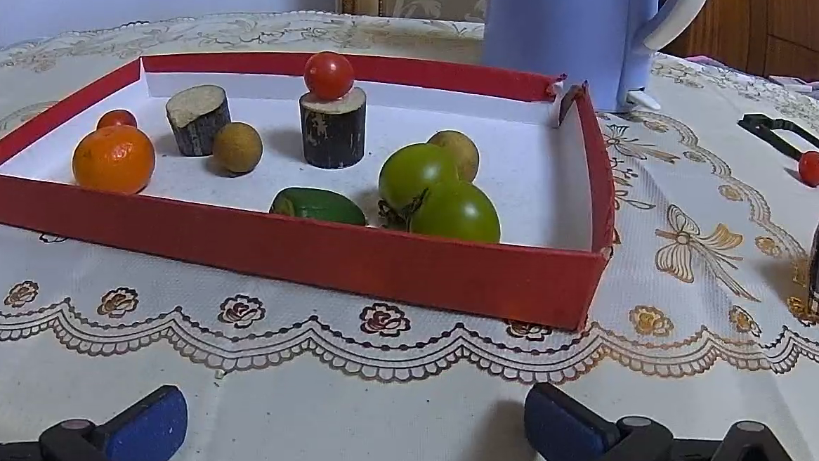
The physical width of the red ball at (329, 74) comes out to 1.0in.
Out of the green tomato at (458, 211) and the red ball at (329, 74), closest to the camera is the green tomato.
The estimated depth of the red tray from the camera is 10.8in.
